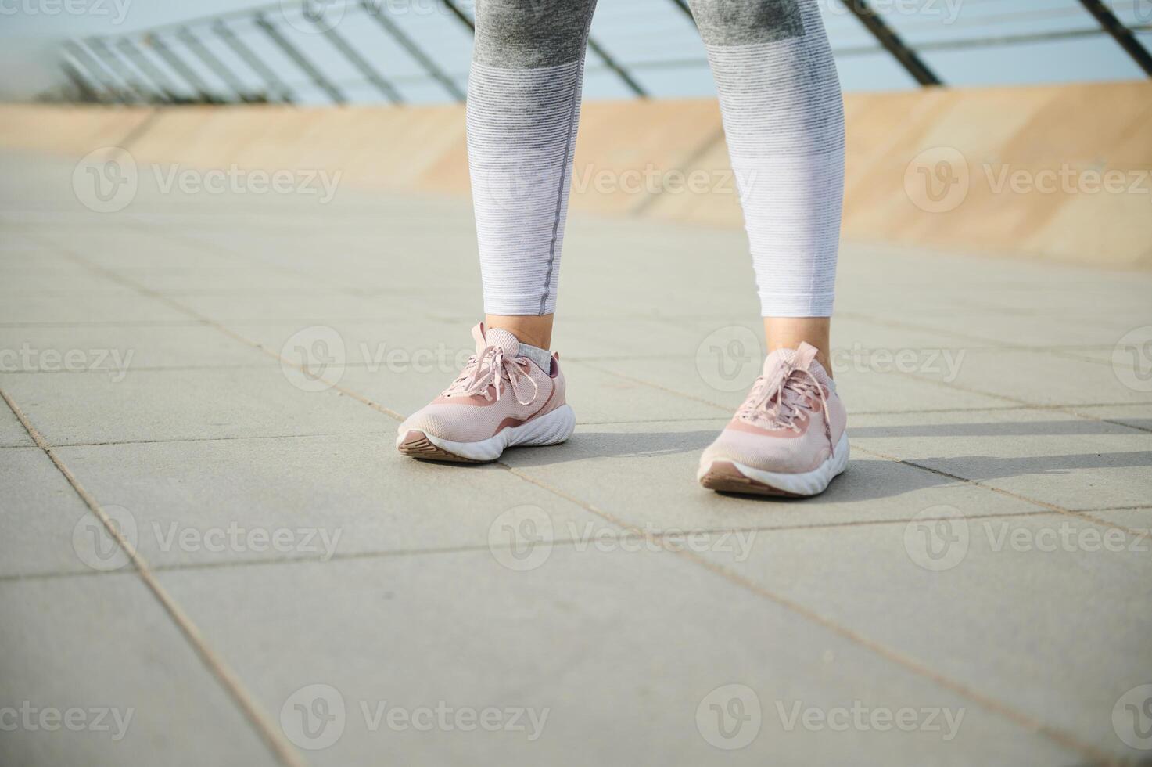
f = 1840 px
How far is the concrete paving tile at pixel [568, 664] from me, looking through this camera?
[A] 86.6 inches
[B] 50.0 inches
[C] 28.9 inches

[B]

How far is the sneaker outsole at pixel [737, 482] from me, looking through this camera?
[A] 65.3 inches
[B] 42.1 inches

[A]

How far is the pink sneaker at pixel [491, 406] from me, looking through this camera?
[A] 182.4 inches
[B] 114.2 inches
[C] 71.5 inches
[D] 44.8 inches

[C]

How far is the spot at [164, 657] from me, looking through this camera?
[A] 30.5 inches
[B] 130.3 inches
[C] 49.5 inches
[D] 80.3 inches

[C]

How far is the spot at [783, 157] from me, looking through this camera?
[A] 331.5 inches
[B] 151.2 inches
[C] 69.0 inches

[C]

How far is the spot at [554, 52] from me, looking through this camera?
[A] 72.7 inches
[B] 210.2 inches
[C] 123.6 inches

[A]

